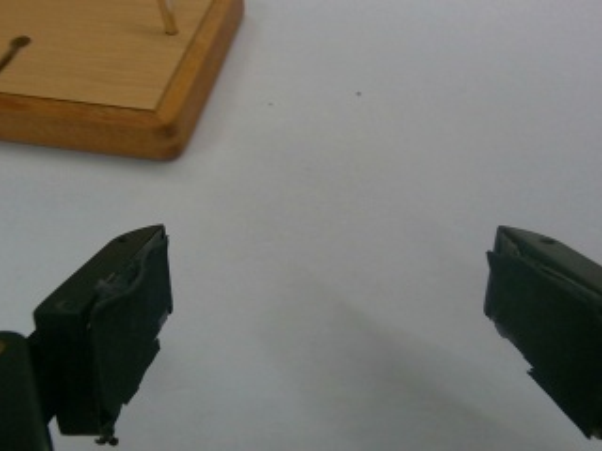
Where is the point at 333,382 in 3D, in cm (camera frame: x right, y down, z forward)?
(1.0, 5.0, 12.9)

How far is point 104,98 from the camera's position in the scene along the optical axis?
0.543 feet

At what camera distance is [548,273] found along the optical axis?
75mm

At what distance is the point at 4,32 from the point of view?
0.611 ft

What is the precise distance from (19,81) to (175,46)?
0.07 m

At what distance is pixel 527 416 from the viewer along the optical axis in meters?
0.13

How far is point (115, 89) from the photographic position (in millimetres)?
169

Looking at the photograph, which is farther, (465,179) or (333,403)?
(465,179)

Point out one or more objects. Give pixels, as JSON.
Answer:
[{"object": "thin peg", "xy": [168, 17]}]

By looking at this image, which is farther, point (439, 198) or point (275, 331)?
point (439, 198)

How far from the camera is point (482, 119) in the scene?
19.2 centimetres

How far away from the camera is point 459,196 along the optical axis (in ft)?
0.55

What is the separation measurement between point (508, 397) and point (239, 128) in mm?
147

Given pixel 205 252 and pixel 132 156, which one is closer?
pixel 205 252

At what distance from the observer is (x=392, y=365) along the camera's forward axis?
0.13 meters

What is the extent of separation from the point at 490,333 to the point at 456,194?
0.190 ft

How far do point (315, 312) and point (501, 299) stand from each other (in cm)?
6.8

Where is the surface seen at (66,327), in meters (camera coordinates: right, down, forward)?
(-0.036, 0.016, 0.062)
